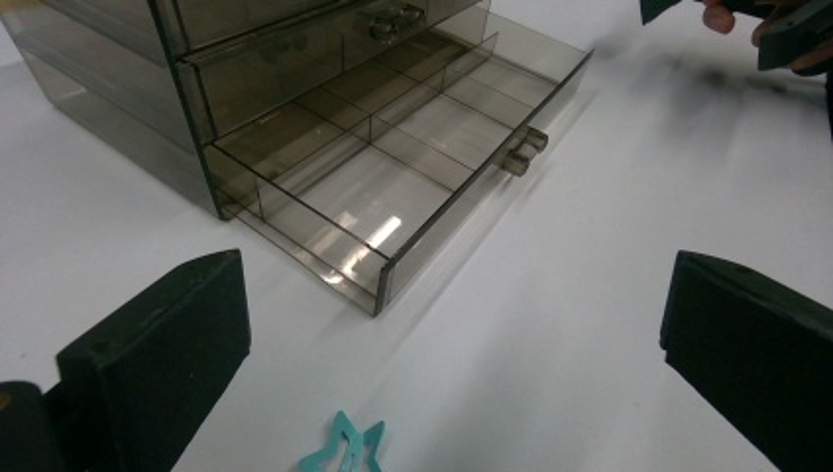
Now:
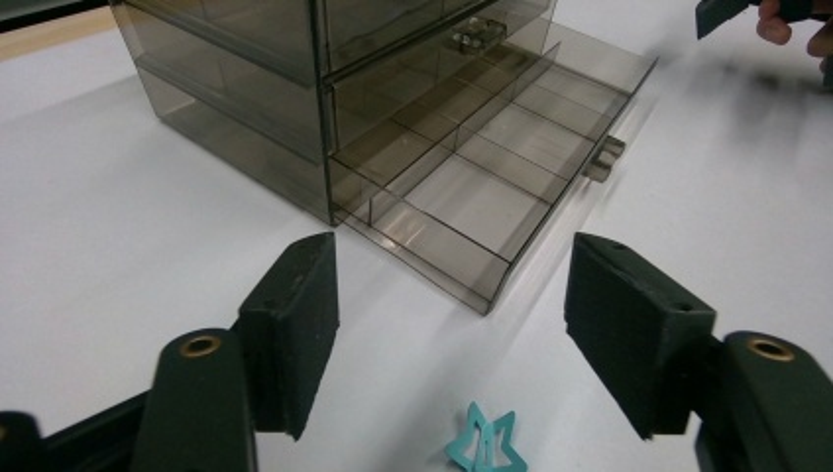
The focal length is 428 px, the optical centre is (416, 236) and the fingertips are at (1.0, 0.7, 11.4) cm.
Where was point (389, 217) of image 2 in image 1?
[282, 211]
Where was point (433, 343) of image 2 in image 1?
[314, 346]
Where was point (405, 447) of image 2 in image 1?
[258, 459]
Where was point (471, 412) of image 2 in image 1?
[337, 422]
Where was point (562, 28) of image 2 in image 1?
[500, 18]
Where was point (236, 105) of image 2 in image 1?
[113, 88]
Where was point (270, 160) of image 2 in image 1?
[160, 150]
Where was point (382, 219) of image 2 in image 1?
[275, 213]
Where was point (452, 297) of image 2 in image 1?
[343, 297]
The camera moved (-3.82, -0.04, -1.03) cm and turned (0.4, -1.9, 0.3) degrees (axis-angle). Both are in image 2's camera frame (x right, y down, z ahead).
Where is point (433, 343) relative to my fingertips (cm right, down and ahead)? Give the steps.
Same point in image 1: (314, 346)
Lens distortion: small
Corrected for the turn = (314, 346) rotated by (-0.4, 1.9, -0.3) degrees = (329, 349)
Parallax in x = 329 - 433 = -104 px
Pixels from centre = 329 - 416 = -87 px
Depth = (focal length * move right - pixels from centre * move ahead) / parallax = (428 * (-3.82) - (-87) * (-1.03)) / (-104) = (-1634.96 - 89.61) / (-104) = -1724.57 / (-104) = 16.6 cm
Right of the camera = (x - centre x) * depth / focal length = (433 - 416) * 16.6 / 428 = 0.7 cm
Down from the camera = (y - centre y) * depth / focal length = (343 - 236) * 16.6 / 428 = 4.2 cm
From the fingertips = (right, down, depth) - fingertips = (0.7, 4.2, 16.6) - (1.0, 0.7, 11.4) = (-0.3, 3.5, 5.2) cm
Between the fingers? no
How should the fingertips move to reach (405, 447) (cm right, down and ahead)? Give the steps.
Same point in image 1: (258, 459)
Lens distortion: small
Corrected for the turn = (258, 459) rotated by (-0.4, 1.9, -0.3) degrees = (275, 461)
Parallax in x = 275 - 405 = -130 px
Pixels from centre = 275 - 416 = -141 px
Depth = (focal length * move right - pixels from centre * move ahead) / parallax = (428 * (-3.82) - (-141) * (-1.03)) / (-130) = (-1634.96 - 145.23) / (-130) = -1780.19 / (-130) = 13.7 cm
Right of the camera = (x - centre x) * depth / focal length = (405 - 416) * 13.7 / 428 = -0.4 cm
Down from the camera = (y - centre y) * depth / focal length = (447 - 236) * 13.7 / 428 = 6.8 cm
From the fingertips = (right, down, depth) - fingertips = (-0.4, 6.8, 13.7) - (1.0, 0.7, 11.4) = (-1.4, 6.1, 2.3) cm
Between the fingers? no
